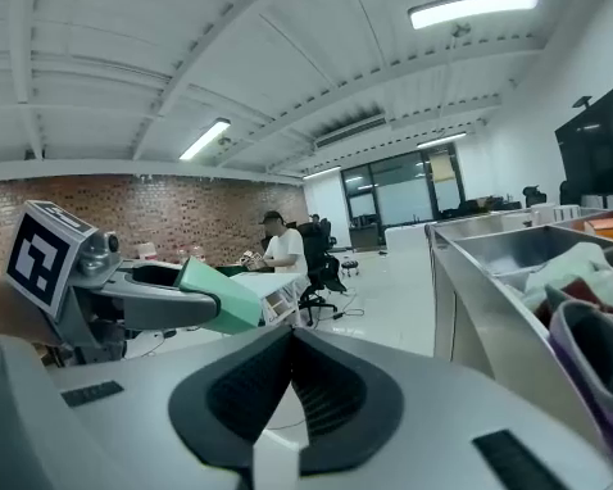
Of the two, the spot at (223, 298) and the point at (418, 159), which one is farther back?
The point at (418, 159).
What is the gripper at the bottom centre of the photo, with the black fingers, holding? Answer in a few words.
Nothing
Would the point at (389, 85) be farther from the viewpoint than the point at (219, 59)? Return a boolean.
True
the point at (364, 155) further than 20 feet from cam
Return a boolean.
False
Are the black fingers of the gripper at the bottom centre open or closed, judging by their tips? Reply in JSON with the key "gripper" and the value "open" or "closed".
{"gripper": "closed"}
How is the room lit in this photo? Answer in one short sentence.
The room is lit by long white ceiling lights.
